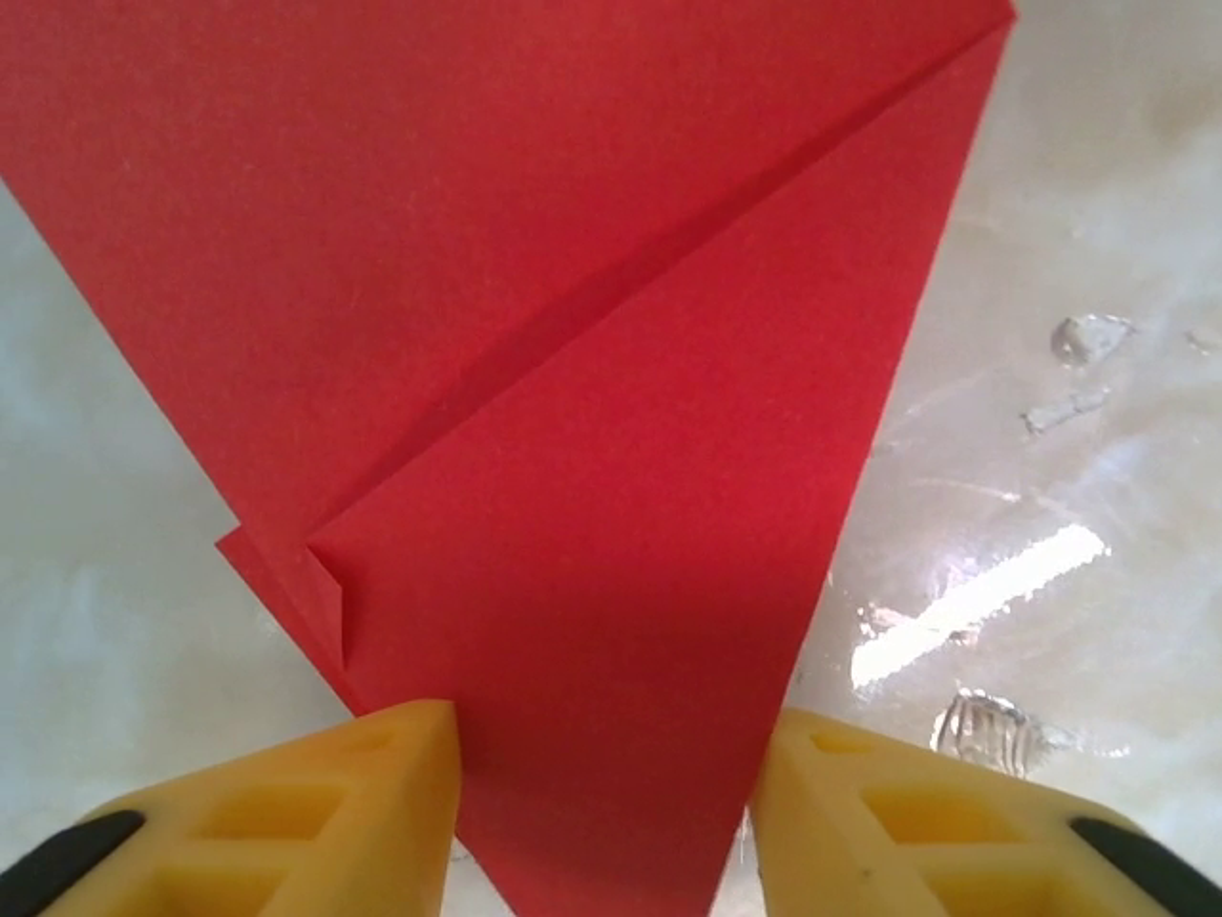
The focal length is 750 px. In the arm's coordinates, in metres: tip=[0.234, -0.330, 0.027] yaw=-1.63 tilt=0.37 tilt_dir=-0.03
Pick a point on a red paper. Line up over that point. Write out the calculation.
Red paper: pixel (510, 300)
Going straight down, the gripper lands at: (605, 739)
Error right in the picture: about -0.011 m
Error up in the picture: about 0.054 m
Picture right, in the arm's axes = (cos(yaw), sin(yaw)) = (cos(-1.63), sin(-1.63)) = (-0.059, -0.998)
Picture up, in the arm's axes = (-sin(yaw), cos(yaw)) = (0.998, -0.059)
Move = error right * picture right + error up * picture up = -0.011 * (-0.059, -0.998) + 0.054 * (0.998, -0.059) = (0.055, 0.008) m
New position = tip + move = (0.234, -0.330) + (0.055, 0.008) = (0.289, -0.322) m
Distance to move = sqrt(0.055^2 + 0.008^2) = 0.056 m
Lined up before moving (within 0.02 m)? 0.056 >= 0.02, so no
